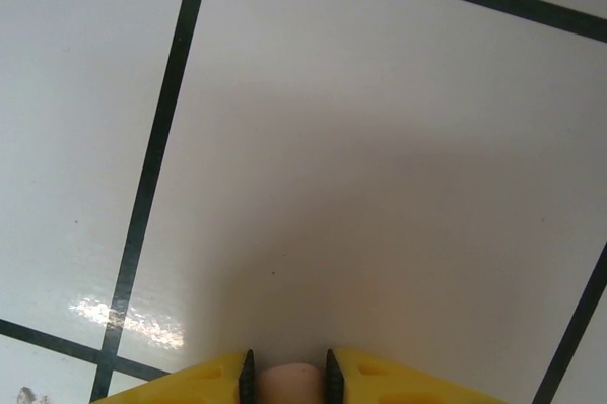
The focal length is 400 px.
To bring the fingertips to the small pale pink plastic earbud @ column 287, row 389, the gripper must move 0.1cm to the left, 0.1cm down and 0.4cm back.
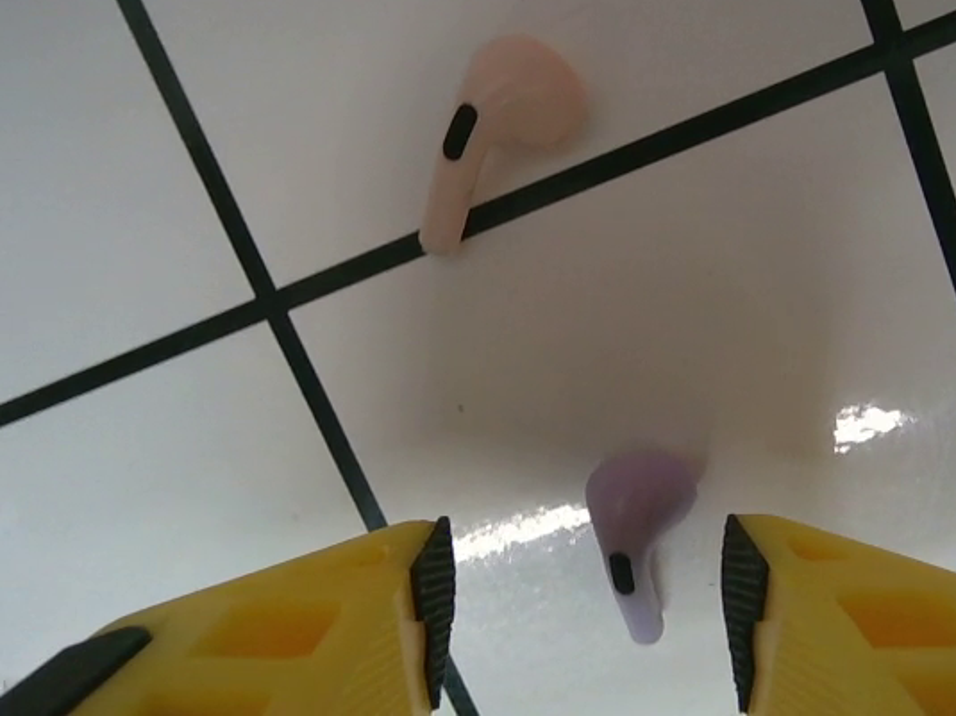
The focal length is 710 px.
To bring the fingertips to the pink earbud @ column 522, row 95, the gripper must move 0.9cm to the left, 5.3cm up and 3.4cm forward.
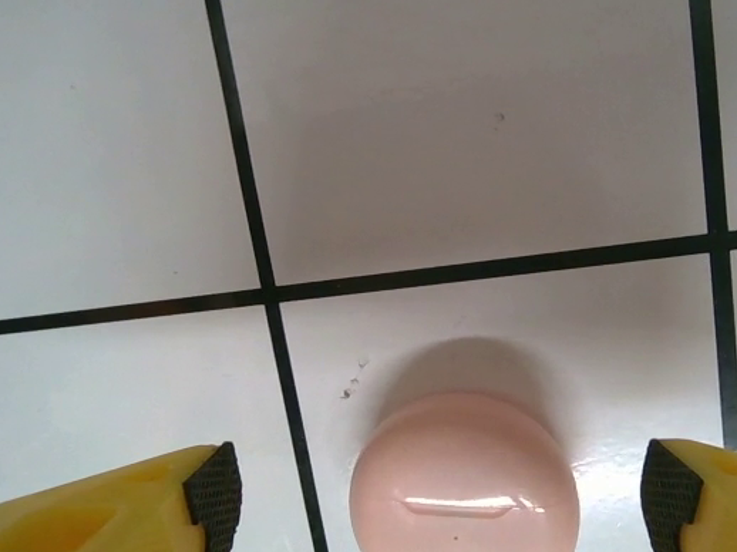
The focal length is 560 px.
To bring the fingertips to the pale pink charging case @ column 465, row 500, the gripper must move 0.6cm to the right, 1.9cm down and 1.1cm forward.
